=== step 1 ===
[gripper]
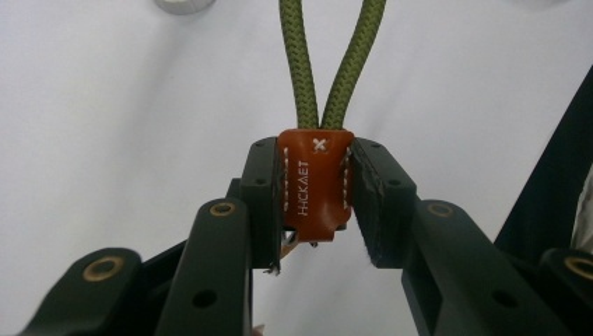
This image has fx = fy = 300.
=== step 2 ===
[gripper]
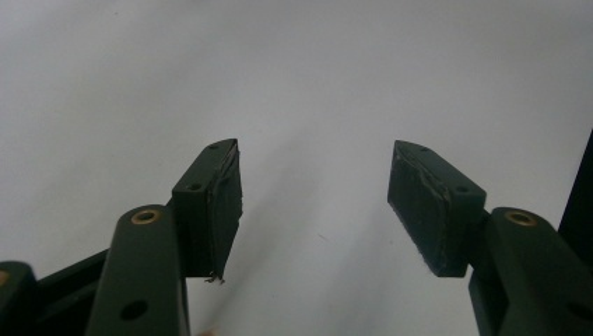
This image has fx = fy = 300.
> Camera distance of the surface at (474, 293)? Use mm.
That's 72 mm.
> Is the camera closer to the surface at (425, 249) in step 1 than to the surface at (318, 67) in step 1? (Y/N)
Y.
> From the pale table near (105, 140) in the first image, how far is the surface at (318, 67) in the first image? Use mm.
Best guess: 173 mm.
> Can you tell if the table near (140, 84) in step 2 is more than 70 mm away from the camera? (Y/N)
Y.
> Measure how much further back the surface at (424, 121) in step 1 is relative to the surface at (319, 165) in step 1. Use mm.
That's about 133 mm.
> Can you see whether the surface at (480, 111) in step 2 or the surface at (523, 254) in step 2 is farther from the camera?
The surface at (480, 111) in step 2 is farther.
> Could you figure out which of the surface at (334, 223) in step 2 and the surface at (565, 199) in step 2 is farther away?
The surface at (565, 199) in step 2 is deeper.
